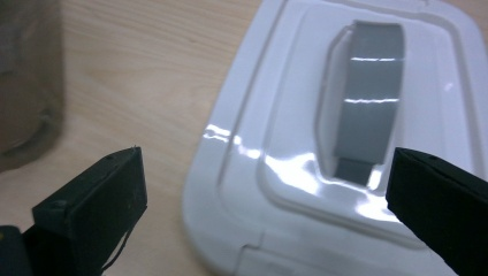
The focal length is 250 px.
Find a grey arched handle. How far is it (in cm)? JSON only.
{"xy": [376, 51], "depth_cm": 12.4}
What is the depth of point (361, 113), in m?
0.120
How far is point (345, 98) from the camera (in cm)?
12.3
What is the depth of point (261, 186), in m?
0.130
